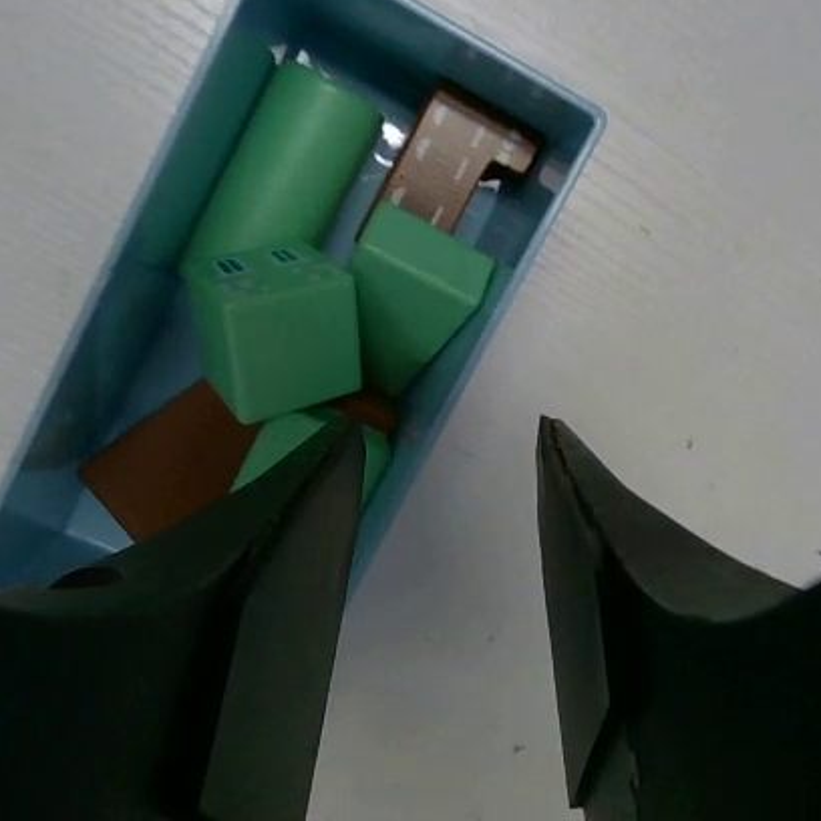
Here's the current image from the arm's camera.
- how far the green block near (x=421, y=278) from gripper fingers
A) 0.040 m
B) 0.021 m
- A
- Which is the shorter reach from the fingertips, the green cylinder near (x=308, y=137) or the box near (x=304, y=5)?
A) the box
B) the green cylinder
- B
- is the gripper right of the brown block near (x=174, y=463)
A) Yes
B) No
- A
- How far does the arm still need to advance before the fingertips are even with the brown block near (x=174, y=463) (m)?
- 0.021 m
